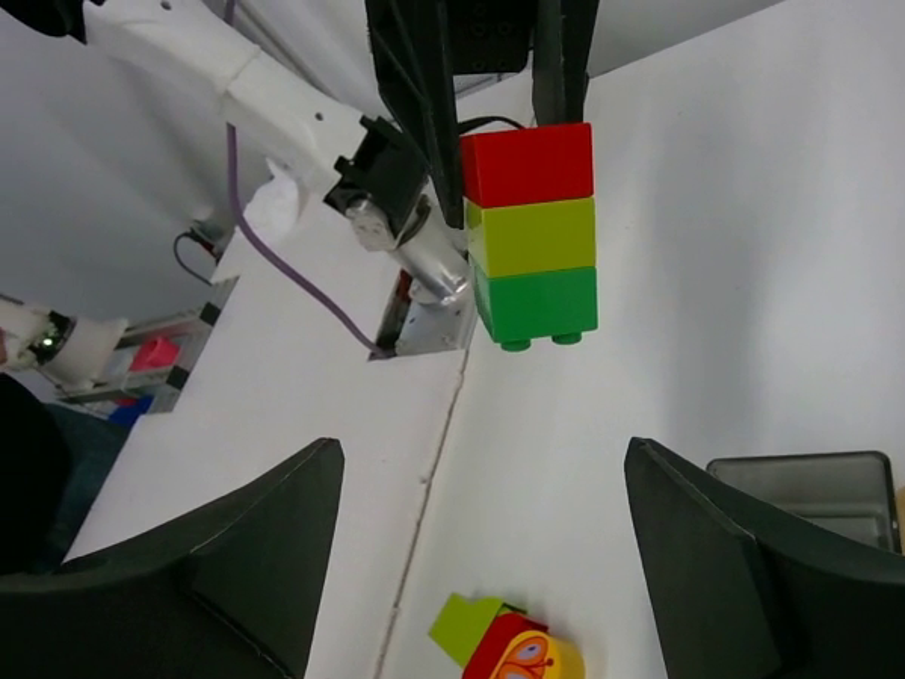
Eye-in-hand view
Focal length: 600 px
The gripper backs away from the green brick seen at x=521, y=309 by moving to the left.
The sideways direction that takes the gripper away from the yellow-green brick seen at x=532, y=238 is left.
